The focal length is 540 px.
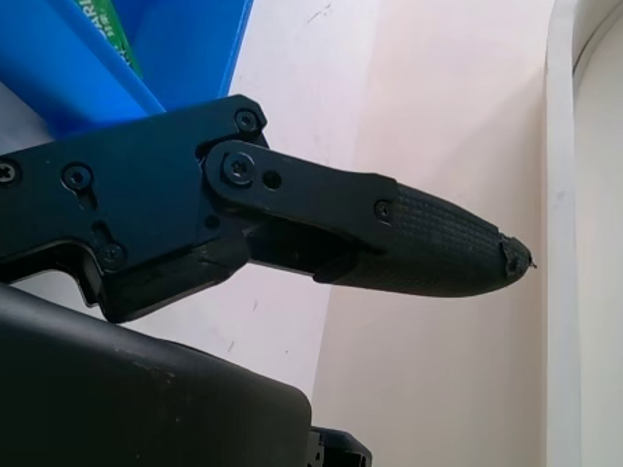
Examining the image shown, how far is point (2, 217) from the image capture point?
2.75 inches

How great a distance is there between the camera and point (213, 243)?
82mm

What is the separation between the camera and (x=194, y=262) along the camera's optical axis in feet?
0.267

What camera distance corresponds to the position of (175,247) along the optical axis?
0.258 feet

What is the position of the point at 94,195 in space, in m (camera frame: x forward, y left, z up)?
(0.076, 0.031, 0.005)

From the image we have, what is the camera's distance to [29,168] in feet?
0.239

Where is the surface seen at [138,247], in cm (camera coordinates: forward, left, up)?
(7.6, 2.5, -0.2)

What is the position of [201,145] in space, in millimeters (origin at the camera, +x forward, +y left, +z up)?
(85, 18, 14)

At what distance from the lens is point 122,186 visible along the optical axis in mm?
77

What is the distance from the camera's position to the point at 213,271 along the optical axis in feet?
0.272

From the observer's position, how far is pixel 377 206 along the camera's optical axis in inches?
3.63

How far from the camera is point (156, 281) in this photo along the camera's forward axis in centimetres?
7.9
